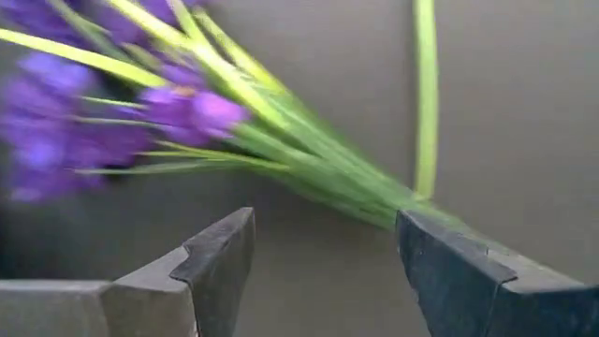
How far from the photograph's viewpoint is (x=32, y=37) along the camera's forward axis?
0.12 m

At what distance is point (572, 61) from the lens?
15.7 cm

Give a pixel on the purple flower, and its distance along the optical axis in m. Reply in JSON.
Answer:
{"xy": [178, 108], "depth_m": 0.115}

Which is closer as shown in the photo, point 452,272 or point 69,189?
point 452,272

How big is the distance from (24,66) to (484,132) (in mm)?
214

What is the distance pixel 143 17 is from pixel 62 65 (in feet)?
0.13

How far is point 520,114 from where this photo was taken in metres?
0.15

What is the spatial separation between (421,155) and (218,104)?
0.10m

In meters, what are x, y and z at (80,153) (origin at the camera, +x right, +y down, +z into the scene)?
(-0.094, -0.008, 0.128)

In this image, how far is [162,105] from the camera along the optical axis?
0.12 m

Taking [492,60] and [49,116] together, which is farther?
[492,60]

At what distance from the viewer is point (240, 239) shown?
8.7 centimetres

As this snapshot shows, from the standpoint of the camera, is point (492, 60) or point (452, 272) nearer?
point (452, 272)

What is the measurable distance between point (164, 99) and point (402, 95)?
11.0 centimetres

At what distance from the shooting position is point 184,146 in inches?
4.89

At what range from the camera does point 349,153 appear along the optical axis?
128 millimetres

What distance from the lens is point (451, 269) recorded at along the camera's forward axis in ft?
0.24

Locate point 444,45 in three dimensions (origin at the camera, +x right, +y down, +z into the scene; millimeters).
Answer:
(72, -64, 152)
